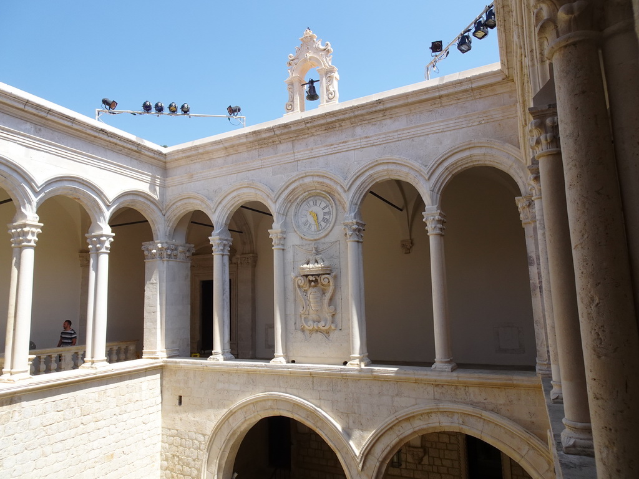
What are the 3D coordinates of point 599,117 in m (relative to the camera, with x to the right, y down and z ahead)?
(1.37, -0.59, 2.35)

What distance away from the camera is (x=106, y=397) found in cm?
886

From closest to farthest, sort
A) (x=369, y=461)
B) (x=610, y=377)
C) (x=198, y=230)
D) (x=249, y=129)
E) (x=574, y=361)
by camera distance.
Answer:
(x=610, y=377) → (x=574, y=361) → (x=369, y=461) → (x=249, y=129) → (x=198, y=230)

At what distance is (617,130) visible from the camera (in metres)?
2.29

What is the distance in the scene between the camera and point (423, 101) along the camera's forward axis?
7996 millimetres

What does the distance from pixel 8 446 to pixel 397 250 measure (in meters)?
8.41

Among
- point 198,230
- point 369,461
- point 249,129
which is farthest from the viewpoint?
point 198,230

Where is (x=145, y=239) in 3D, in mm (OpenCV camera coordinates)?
(-5120, 9, 14195)

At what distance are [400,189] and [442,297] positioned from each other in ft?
12.9

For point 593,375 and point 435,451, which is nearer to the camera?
point 593,375

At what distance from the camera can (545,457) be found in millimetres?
6430

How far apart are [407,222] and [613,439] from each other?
924 centimetres

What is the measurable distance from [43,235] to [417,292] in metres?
9.12

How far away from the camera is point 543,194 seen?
356 centimetres

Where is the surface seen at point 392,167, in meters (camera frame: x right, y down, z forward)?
(1.25, -1.24, 8.32)

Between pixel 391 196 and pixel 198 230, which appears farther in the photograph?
pixel 198 230

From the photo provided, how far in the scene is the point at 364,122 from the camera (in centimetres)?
858

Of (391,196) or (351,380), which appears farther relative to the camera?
(391,196)

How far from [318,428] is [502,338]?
4.55 m

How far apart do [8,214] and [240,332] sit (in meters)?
6.22

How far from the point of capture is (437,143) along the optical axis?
7941mm

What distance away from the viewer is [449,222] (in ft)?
36.2

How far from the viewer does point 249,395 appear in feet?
29.2
